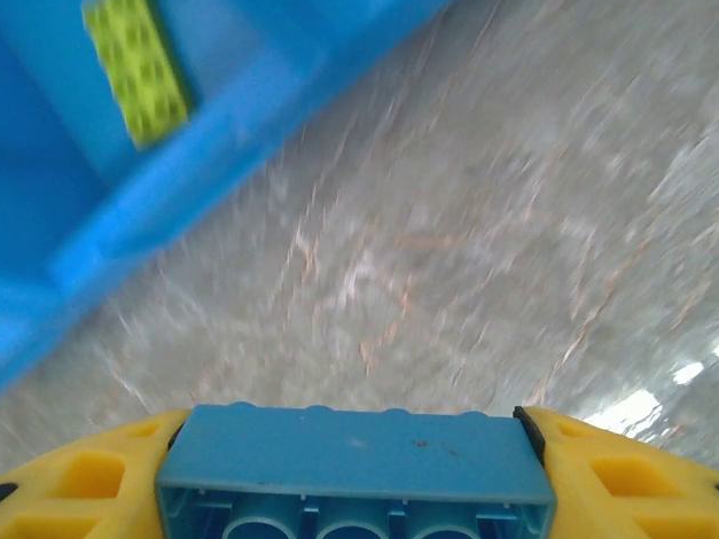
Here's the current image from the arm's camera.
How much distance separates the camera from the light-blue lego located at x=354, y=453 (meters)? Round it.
0.07 m.

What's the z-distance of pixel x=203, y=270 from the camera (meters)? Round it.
0.22 m.

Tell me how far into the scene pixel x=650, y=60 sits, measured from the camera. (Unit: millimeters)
152 mm.

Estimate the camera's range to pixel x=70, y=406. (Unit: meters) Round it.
0.27 m.

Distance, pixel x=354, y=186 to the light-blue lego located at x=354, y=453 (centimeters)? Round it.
13 cm.

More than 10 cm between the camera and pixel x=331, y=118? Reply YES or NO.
YES.

